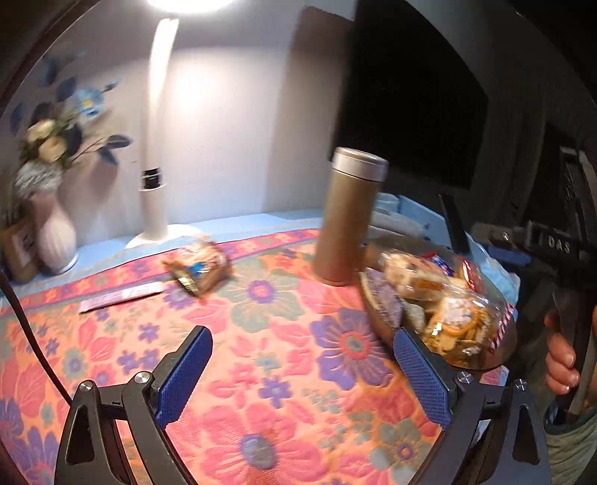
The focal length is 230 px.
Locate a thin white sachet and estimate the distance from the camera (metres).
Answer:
[119,297], 0.245 metres

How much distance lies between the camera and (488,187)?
1088 mm

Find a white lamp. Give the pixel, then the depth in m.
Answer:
(156, 157), 0.302 m

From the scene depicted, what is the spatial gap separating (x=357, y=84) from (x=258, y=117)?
22.1 cm

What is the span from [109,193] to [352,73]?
0.547 meters

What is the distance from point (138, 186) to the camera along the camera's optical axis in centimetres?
36.0

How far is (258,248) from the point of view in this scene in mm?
396

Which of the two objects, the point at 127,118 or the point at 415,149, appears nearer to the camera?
the point at 127,118

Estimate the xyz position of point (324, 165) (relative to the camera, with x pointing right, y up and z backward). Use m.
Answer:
(0.064, 0.256, -0.566)

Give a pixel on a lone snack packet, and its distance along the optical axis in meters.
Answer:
(200, 267), 0.288 meters

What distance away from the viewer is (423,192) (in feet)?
2.653

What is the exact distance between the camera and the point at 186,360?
3.17 inches

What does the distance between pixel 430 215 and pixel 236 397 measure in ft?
2.154

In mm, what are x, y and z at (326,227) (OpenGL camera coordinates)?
(38, 50, -324)

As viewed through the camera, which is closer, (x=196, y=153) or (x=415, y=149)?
(x=196, y=153)

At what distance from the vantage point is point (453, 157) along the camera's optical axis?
66.6 centimetres

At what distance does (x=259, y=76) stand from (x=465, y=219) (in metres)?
1.362

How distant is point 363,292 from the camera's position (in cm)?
27.3

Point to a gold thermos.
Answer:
(347, 220)

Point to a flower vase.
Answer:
(54, 227)

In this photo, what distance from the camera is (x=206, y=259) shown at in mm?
300

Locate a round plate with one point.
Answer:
(499, 358)

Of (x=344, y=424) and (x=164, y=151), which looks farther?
(x=164, y=151)
